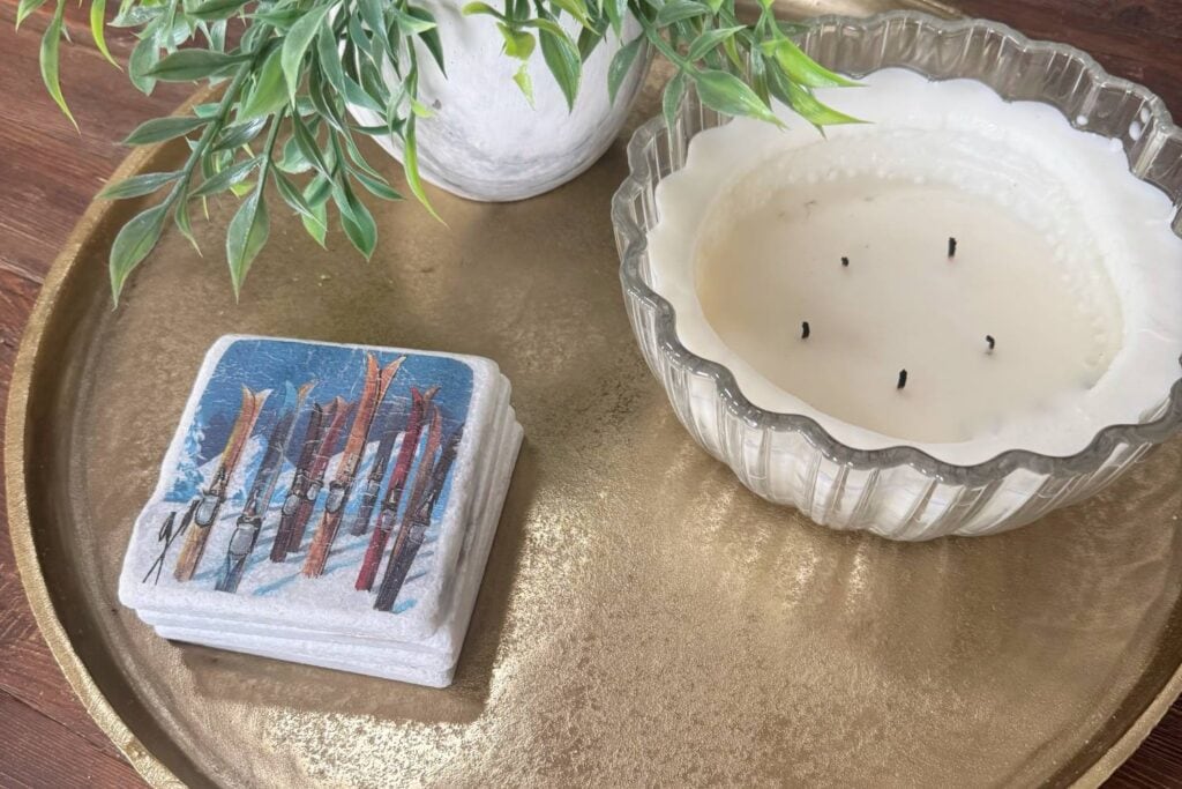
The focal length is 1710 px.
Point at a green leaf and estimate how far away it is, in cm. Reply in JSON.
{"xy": [246, 237], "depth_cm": 43.8}
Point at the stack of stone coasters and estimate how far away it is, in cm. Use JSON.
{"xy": [329, 506], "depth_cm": 46.7}
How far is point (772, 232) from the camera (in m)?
0.487
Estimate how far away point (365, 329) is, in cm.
53.3
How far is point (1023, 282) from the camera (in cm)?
47.8
